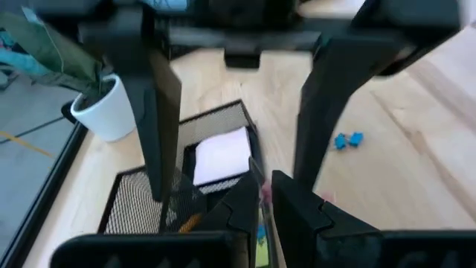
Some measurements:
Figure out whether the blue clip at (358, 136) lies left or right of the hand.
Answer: I'm going with right.
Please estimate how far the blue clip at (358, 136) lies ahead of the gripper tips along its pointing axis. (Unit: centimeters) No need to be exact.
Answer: Around 14 cm to go.
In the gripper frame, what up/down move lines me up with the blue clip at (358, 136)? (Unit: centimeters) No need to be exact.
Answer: It's 3 cm down.
